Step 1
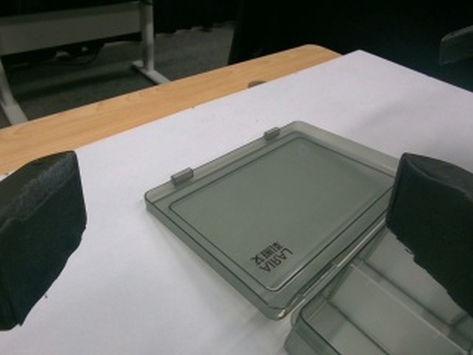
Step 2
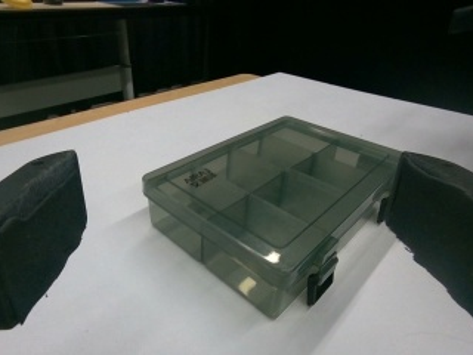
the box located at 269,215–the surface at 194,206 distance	54 millimeters
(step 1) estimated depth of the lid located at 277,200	278 millimeters
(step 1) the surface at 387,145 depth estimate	376 millimeters
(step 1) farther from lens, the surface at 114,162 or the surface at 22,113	the surface at 22,113
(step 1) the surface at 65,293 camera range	188 millimeters
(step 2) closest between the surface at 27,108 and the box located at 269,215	the box located at 269,215
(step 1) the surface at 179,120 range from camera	350 millimeters
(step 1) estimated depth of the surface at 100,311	184 millimeters
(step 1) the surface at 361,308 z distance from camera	192 millimeters
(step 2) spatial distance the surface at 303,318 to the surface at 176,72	2628 millimeters
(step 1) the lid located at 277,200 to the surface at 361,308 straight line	110 millimeters
